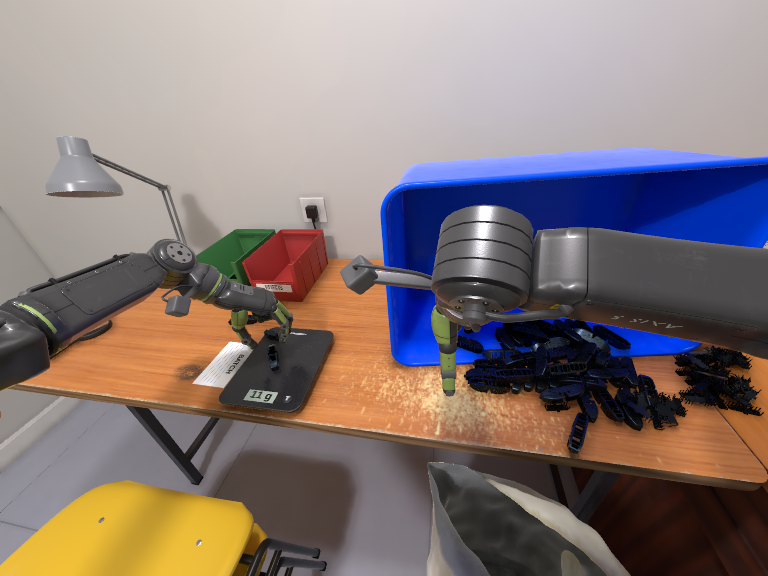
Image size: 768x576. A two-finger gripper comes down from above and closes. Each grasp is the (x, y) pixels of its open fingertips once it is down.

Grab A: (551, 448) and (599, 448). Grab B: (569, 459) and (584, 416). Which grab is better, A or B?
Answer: A

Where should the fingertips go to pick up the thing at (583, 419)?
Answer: [[562, 429], [590, 443]]

